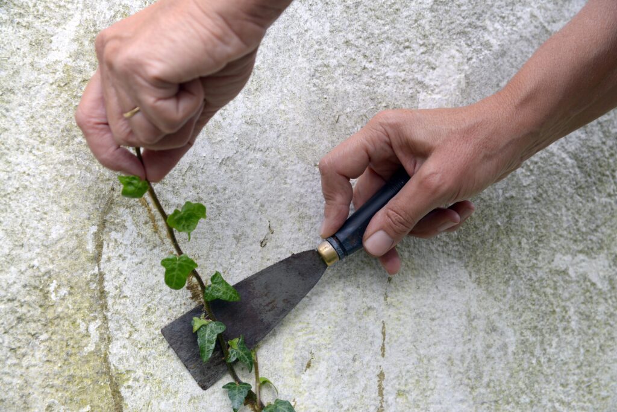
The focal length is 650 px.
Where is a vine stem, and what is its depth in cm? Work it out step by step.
Position in the image: (194, 273)
Edges: (136, 147), (258, 408)
Size in the image = √((258 - 136)² + (408 - 147)²) = 288 px
True size ≈ 19.3 cm
Depth = focal length × true size / size in the image = 650 × 19.3 / 288 = 43.6 cm
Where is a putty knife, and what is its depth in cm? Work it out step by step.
Position in the image: (274, 290)
Edges: (183, 362), (407, 179)
Size in the image = √((407 - 183)² + (362 - 179)²) = 289 px
True size ≈ 20.6 cm
Depth = focal length × true size / size in the image = 650 × 20.6 / 289 = 46.3 cm
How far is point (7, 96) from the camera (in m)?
0.454
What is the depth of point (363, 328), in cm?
48.3
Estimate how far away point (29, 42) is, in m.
0.463
